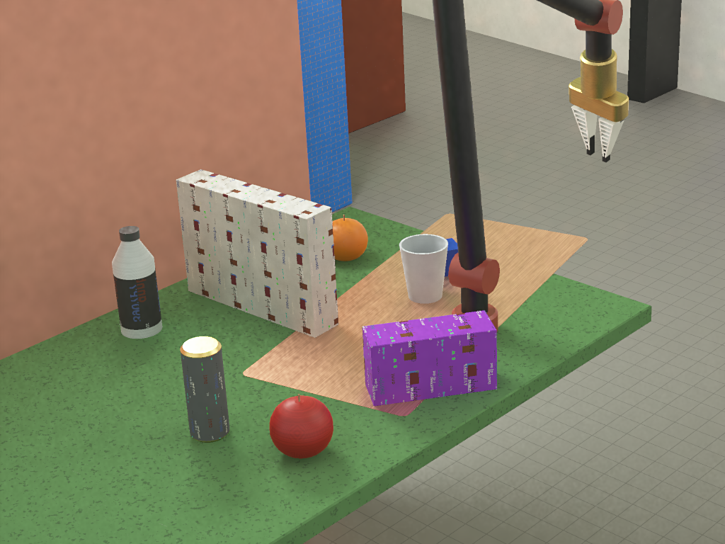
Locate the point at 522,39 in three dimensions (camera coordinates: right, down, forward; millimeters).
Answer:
(666, -965, 5826)

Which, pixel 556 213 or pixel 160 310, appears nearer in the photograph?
pixel 160 310

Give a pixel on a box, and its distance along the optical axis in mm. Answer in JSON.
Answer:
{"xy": [430, 358], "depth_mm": 1896}

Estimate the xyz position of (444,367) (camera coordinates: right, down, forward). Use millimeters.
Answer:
(111, 129, 1907)

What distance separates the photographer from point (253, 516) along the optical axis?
169.3 cm

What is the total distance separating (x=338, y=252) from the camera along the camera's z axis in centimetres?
231.2

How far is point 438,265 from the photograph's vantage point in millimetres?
2159

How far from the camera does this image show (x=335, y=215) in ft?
8.28

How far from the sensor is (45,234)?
7.316ft

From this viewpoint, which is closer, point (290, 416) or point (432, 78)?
point (290, 416)

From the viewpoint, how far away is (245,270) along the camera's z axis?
2.15 metres

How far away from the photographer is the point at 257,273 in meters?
2.14

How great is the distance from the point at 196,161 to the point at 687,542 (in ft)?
3.95

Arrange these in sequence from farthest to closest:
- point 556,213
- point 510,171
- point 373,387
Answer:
point 510,171, point 556,213, point 373,387

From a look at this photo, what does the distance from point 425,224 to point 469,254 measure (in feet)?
7.16

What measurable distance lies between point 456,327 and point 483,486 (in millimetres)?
1094

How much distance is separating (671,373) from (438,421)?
158.0cm

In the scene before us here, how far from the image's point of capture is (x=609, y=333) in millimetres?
2077
